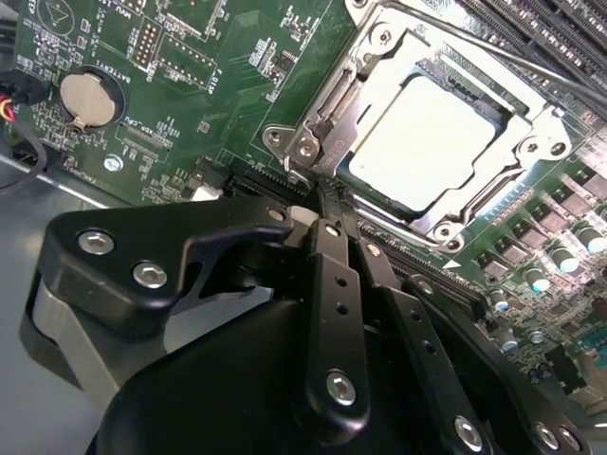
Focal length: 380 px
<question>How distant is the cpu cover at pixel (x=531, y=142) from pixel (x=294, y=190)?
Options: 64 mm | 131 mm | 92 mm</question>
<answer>92 mm</answer>
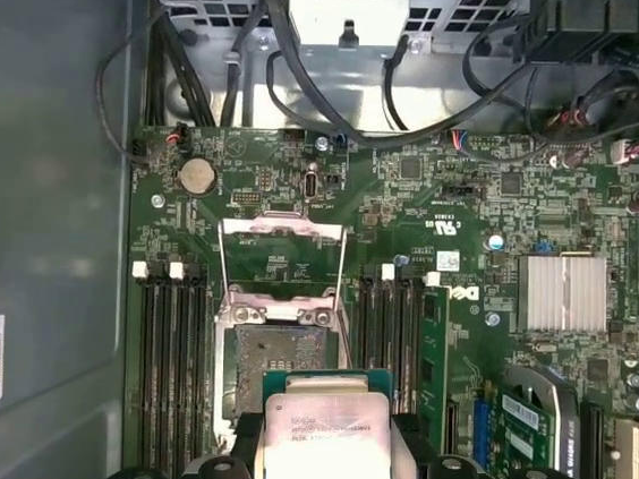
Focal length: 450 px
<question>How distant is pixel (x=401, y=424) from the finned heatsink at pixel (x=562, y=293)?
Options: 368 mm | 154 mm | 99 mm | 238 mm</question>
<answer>154 mm</answer>
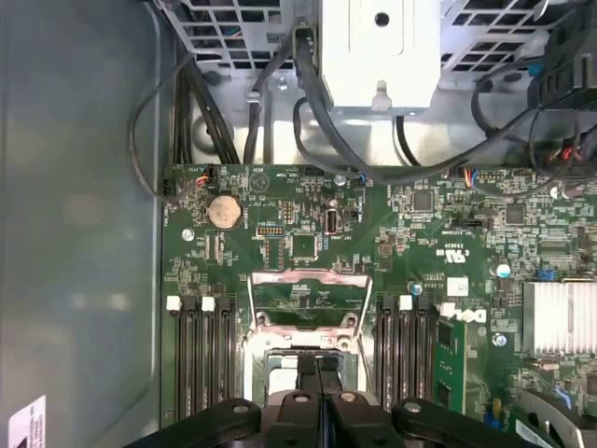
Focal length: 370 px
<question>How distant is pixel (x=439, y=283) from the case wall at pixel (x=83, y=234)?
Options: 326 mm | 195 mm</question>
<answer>195 mm</answer>
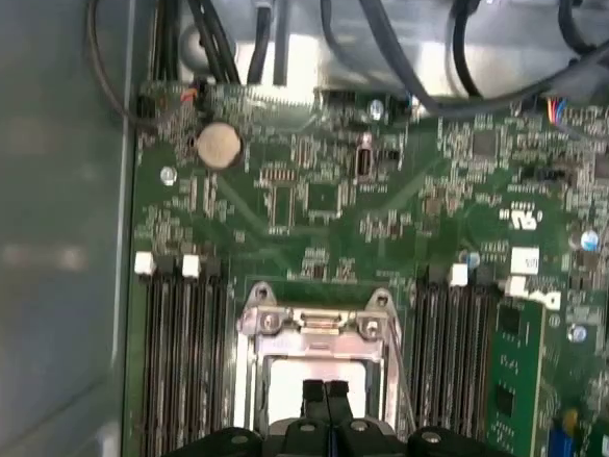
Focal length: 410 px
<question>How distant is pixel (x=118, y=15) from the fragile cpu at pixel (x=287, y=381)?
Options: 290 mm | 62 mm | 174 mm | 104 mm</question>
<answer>174 mm</answer>
